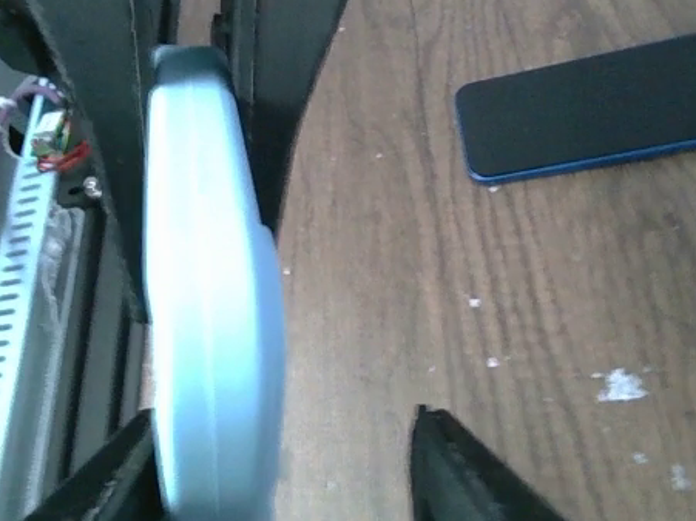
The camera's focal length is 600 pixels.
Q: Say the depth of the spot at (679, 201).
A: Approximately 33 cm.
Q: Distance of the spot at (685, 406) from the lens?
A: Approximately 29 cm.
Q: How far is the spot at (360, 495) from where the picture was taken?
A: Approximately 30 cm.
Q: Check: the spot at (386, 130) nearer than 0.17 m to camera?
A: No.
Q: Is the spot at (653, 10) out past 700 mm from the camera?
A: No.
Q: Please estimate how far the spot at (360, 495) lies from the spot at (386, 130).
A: Approximately 22 cm.
